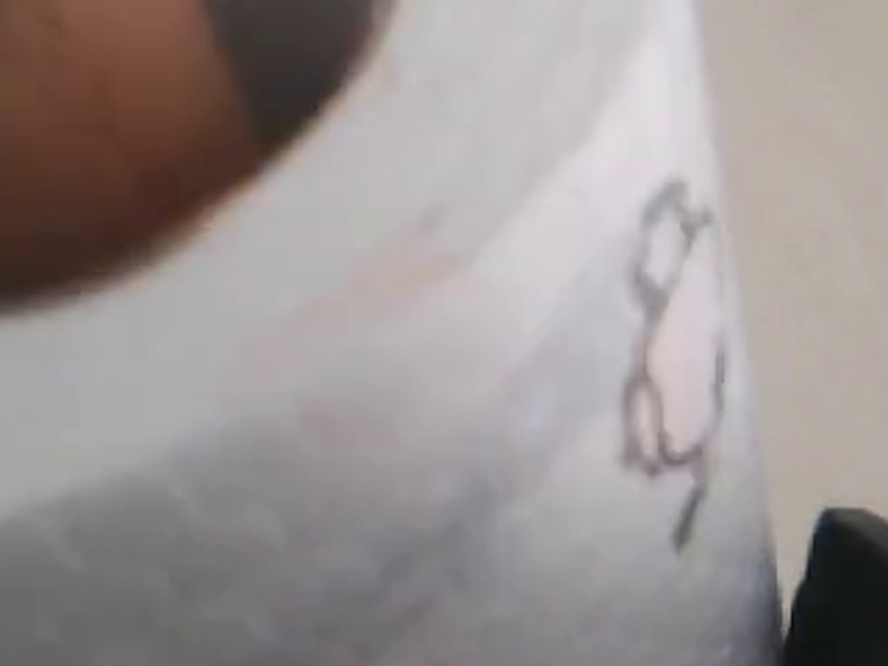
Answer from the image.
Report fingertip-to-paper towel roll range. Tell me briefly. roughly 5.7 cm
